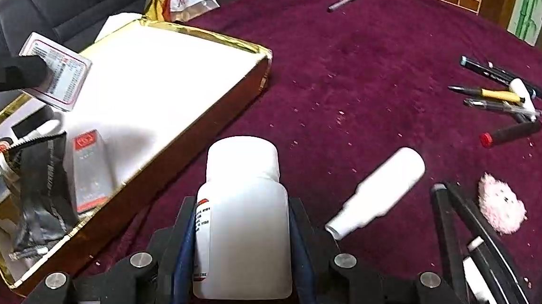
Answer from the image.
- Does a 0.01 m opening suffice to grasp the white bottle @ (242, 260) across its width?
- Nope
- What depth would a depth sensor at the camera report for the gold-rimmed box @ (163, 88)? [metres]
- ~0.324 m
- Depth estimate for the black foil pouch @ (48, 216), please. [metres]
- ~0.179 m
